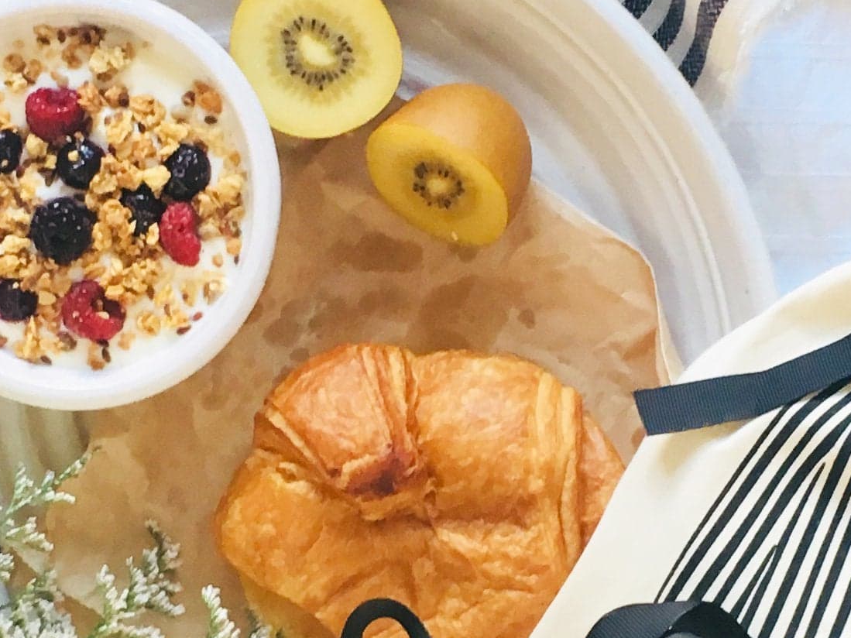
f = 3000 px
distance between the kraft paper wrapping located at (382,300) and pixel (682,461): 5.0 inches
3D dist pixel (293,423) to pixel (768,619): 5.9 inches
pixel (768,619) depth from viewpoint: 32.0 inches
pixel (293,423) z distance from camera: 33.8 inches
